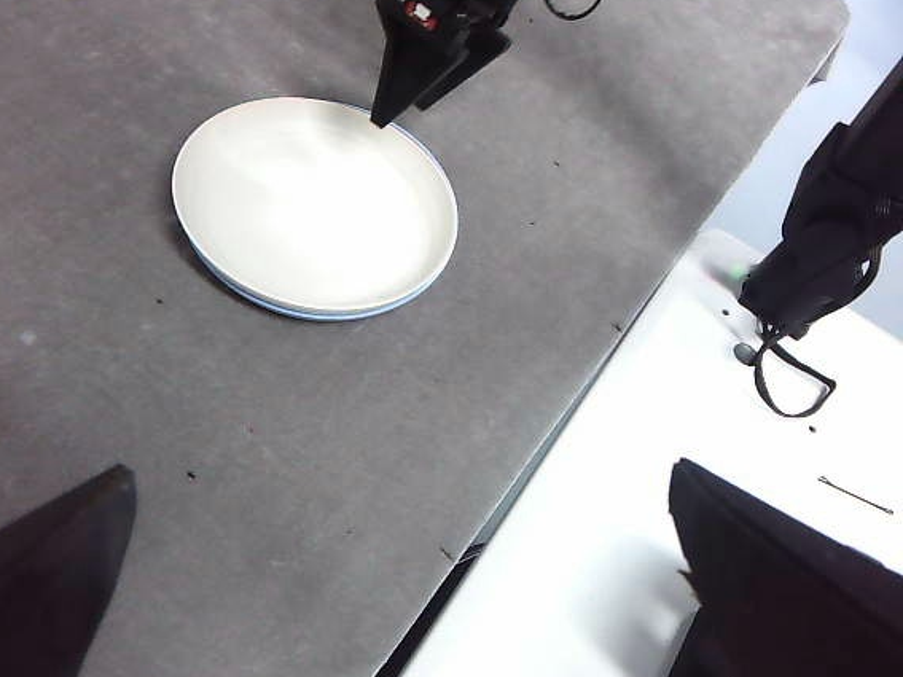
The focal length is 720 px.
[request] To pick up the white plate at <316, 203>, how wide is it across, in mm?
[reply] 200
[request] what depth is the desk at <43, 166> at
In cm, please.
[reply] 51.6
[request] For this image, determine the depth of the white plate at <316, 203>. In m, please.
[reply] 0.536
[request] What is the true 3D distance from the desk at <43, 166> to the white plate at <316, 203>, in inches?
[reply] 7.6
